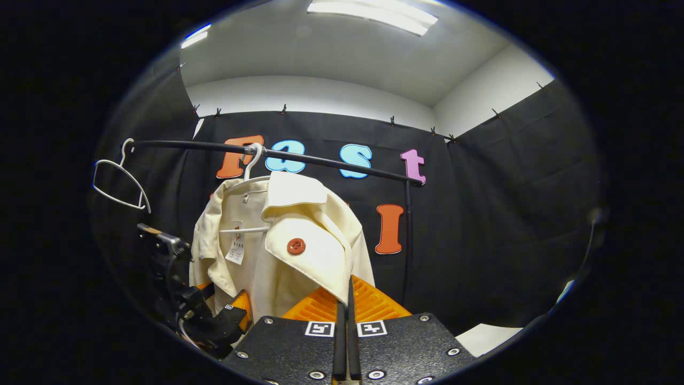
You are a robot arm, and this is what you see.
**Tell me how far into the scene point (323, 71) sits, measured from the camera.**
roughly 164.9 cm

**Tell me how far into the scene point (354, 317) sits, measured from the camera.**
roughly 7.8 cm

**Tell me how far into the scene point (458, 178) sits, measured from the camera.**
roughly 114.2 cm

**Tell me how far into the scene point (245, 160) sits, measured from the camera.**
roughly 86.0 cm

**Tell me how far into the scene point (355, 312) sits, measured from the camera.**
roughly 8.4 cm

